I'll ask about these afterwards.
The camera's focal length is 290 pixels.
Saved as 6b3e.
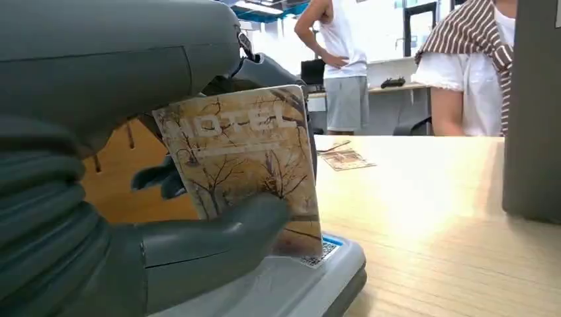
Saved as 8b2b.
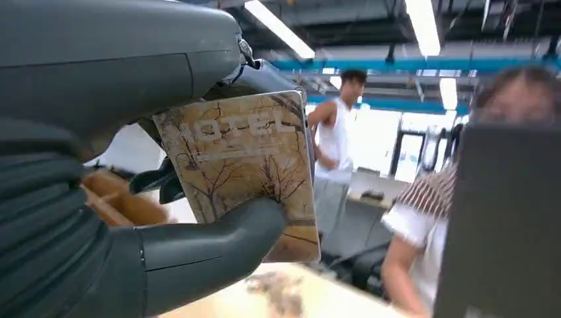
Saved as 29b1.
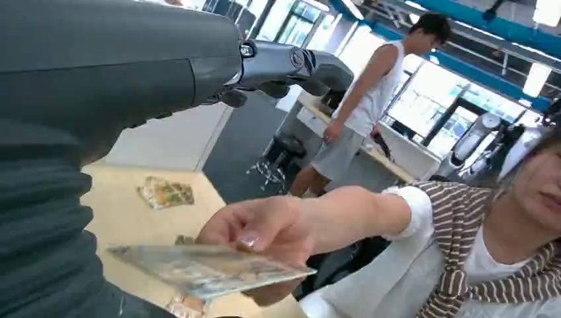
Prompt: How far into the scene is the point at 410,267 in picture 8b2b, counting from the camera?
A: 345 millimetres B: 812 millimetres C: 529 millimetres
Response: B

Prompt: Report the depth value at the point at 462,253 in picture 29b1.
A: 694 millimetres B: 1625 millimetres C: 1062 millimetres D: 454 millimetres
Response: D

